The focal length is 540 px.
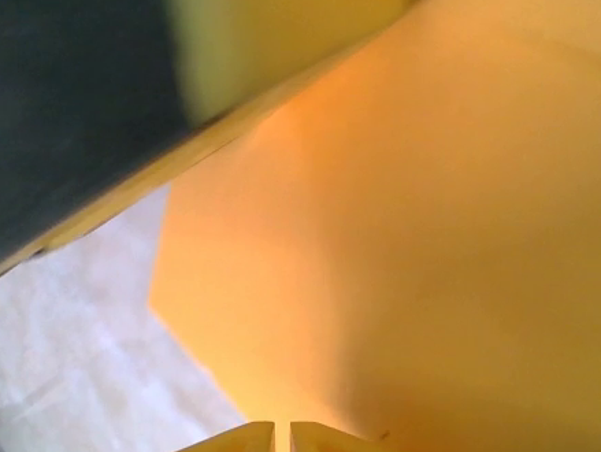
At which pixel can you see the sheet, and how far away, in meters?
(460, 252), 0.077 meters

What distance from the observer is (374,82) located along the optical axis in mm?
81

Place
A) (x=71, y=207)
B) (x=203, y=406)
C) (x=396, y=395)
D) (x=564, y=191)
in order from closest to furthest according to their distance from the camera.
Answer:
(x=71, y=207) → (x=564, y=191) → (x=396, y=395) → (x=203, y=406)

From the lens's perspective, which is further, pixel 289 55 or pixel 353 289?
pixel 353 289

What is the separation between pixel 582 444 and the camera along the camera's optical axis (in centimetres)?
7.0

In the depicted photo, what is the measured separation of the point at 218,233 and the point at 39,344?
0.133m

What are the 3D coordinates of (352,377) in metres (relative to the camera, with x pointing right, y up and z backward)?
(0.009, -0.027, -0.096)

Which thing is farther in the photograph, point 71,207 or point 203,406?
point 203,406

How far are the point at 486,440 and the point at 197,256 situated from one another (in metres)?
0.070

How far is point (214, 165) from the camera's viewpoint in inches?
4.36

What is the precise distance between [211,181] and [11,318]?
6.33 inches

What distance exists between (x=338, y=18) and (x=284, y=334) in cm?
6.7

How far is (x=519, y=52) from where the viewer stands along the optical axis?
0.219 feet

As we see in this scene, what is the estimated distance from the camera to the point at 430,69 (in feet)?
0.246

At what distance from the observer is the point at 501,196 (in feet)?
0.235

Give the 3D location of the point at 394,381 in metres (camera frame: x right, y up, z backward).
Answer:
(0.016, -0.026, -0.089)

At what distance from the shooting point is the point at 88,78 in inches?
1.58

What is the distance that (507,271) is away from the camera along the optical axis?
0.239ft
